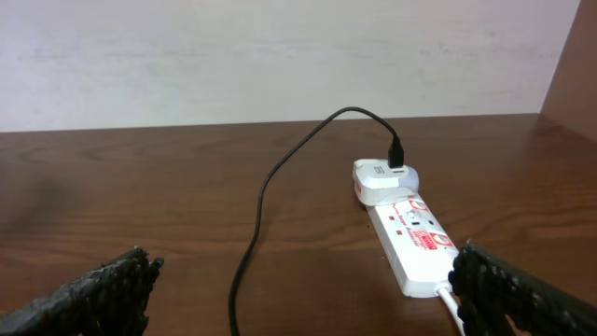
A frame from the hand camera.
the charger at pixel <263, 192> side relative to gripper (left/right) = left
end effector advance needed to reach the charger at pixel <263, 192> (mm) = 287
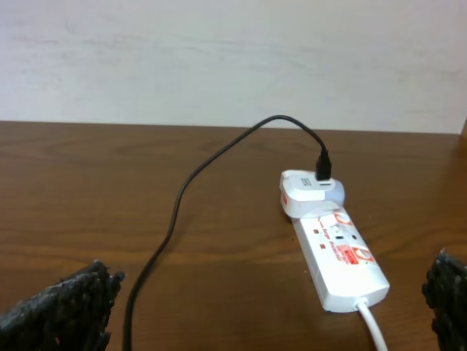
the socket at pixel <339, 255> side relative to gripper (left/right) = right
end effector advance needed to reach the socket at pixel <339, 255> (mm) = 173
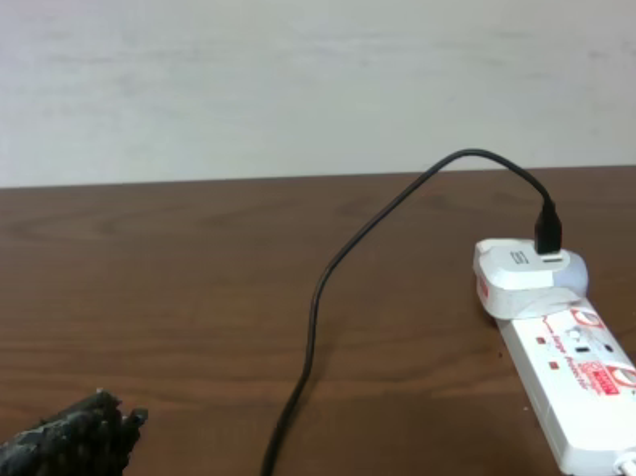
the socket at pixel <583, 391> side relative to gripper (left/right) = right
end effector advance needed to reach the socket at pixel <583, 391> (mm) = 158
